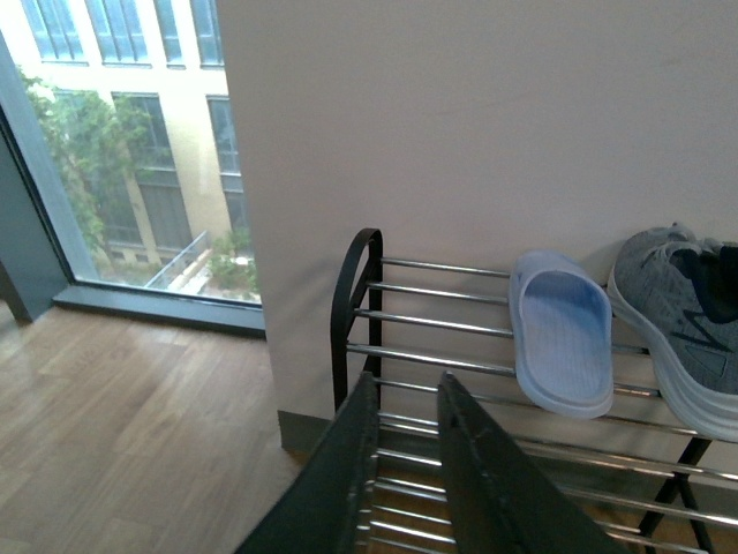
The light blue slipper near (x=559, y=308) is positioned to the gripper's right.
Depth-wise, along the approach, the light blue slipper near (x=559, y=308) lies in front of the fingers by 32.0 centimetres.
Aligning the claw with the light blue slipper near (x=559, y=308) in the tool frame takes 18.7 centimetres to the right and 19.0 centimetres down.
